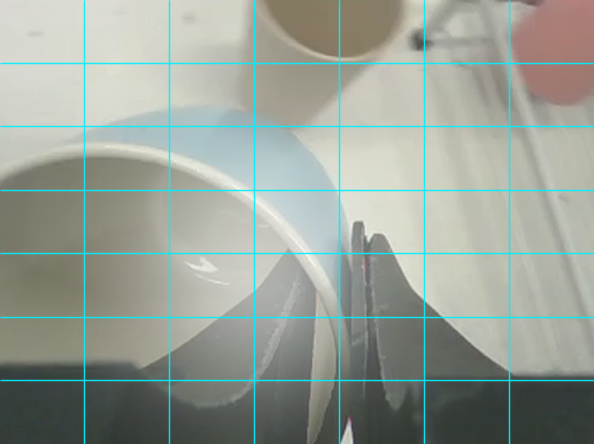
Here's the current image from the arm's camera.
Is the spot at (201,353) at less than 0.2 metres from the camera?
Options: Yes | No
Yes
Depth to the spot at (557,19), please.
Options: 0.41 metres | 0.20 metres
0.41 metres
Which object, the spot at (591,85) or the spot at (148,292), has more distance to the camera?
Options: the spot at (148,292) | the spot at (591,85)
the spot at (591,85)
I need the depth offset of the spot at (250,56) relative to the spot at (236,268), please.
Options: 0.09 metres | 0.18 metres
0.18 metres
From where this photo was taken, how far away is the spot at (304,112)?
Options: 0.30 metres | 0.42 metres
0.42 metres
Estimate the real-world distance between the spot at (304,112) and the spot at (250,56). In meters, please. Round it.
0.05 metres
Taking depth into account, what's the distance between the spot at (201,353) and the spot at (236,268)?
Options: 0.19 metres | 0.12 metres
0.12 metres
